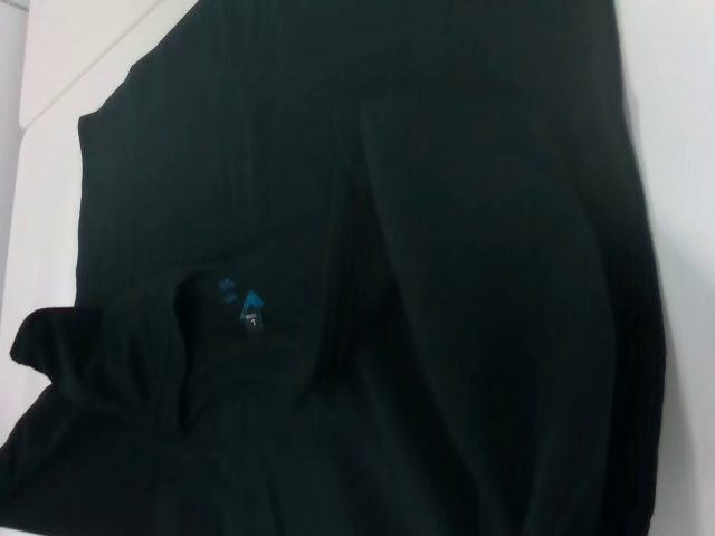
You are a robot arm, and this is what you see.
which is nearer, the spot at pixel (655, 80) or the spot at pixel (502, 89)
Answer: I'd say the spot at pixel (655, 80).
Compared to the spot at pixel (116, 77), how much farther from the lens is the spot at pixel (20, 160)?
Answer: Looks like 199 millimetres.
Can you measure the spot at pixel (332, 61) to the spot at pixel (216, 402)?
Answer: 211 millimetres
